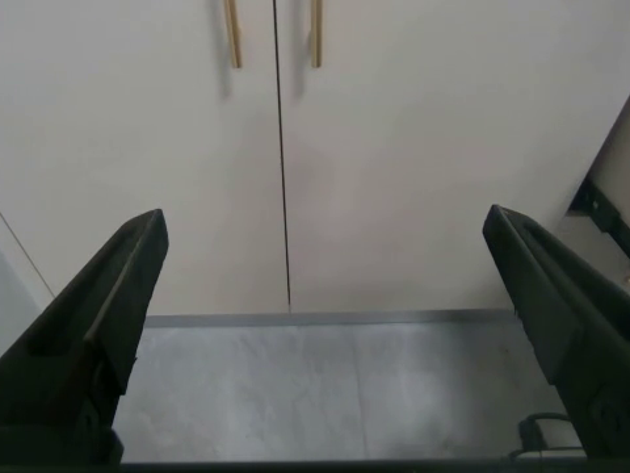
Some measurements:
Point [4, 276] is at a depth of 62.6 cm.
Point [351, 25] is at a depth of 43.6 cm.
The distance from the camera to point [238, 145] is 52.2 cm.
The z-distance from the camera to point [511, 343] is 84.8 cm.
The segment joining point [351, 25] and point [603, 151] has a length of 39.2 cm.
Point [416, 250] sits 67.4 cm from the camera.
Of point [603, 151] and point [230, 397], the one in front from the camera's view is point [603, 151].
